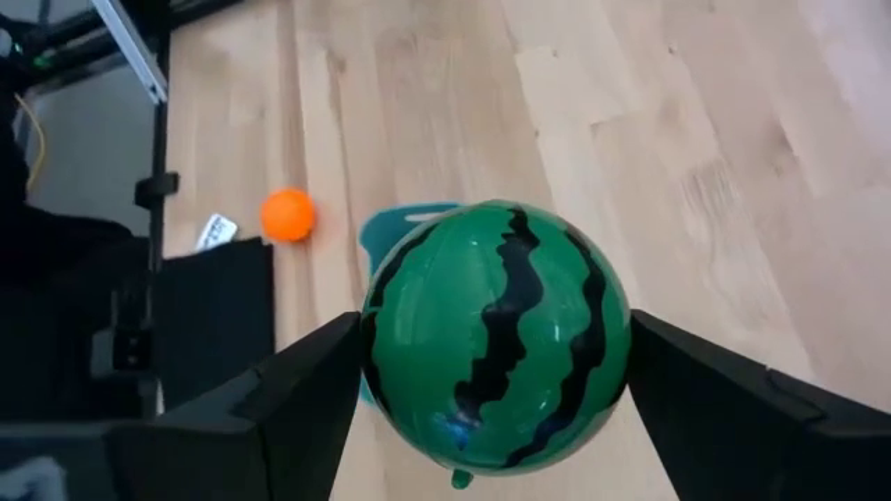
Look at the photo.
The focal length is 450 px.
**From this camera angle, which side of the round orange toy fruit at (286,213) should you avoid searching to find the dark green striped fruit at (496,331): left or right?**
left

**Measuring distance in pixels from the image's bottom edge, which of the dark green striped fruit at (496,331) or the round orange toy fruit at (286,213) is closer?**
the dark green striped fruit

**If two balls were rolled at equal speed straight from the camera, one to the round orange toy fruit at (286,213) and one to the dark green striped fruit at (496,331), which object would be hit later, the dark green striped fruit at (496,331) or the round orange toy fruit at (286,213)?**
the round orange toy fruit

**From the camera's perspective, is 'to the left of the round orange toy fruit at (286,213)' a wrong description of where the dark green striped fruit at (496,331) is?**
yes

